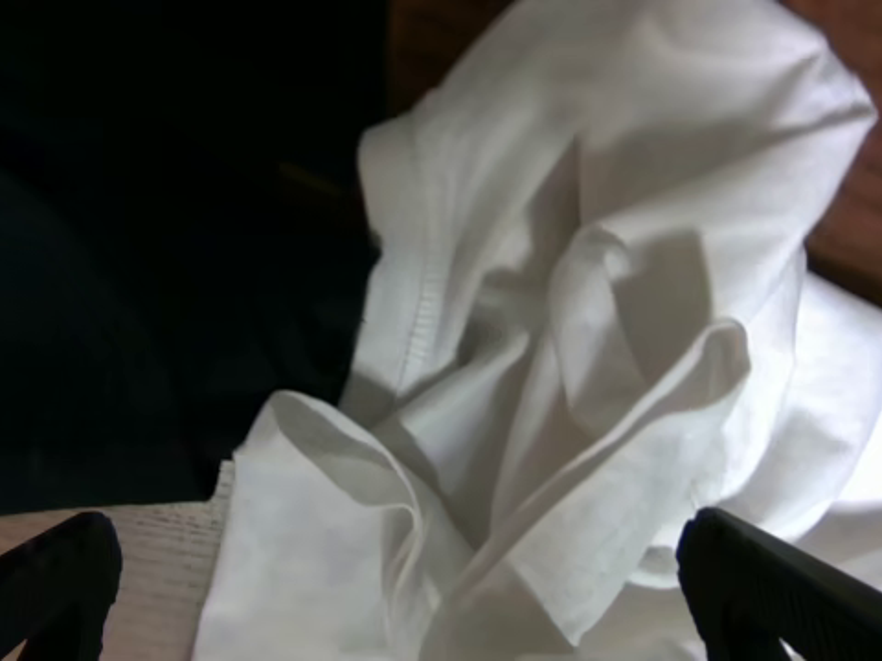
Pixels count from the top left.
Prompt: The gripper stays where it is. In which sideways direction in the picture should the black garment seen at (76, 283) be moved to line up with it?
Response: right

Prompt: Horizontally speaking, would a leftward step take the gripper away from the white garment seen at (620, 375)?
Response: Yes.

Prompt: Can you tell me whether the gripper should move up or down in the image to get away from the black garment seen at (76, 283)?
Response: down

